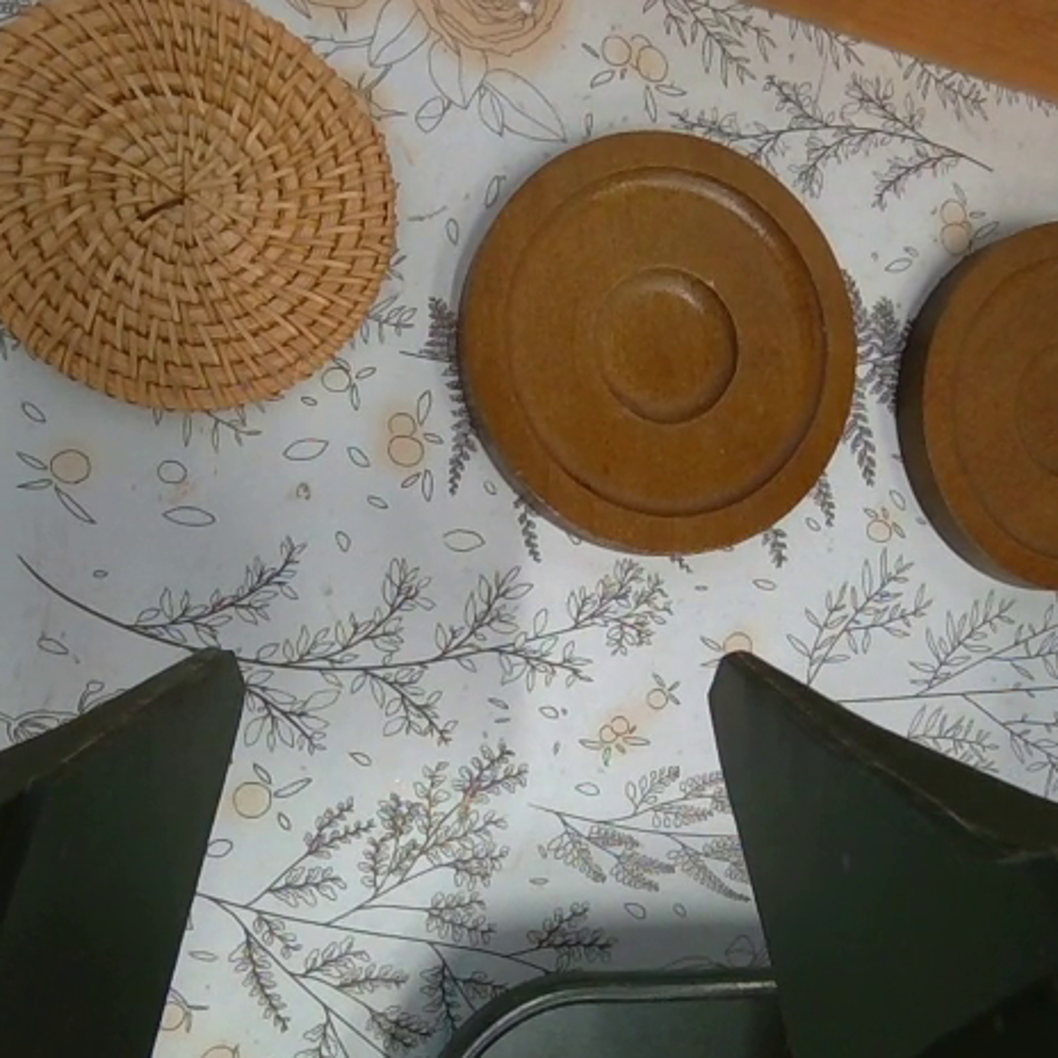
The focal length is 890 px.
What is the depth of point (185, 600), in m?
0.210
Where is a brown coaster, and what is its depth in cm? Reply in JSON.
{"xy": [660, 340], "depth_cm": 23.3}
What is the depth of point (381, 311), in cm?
22.0
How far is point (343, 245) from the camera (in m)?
0.212
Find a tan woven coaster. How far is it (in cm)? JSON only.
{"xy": [167, 183], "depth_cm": 20.1}
